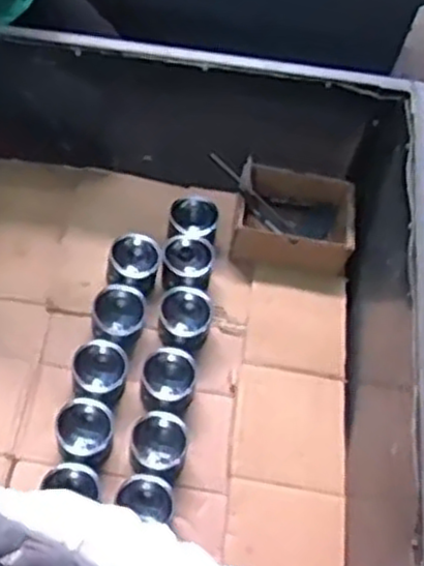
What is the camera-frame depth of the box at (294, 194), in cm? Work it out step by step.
Opposite edges: (236, 209), (355, 228)
Actual size across the line of sight ≈ 21.5 cm
Size in the image = sqrt((355 - 236)^2 + (228 - 209)^2) = 121 px
Focal length ≈ 770 px
Distance = focal length * actual size / size in the image = 770 * 21.5 / 121 = 136.8 cm
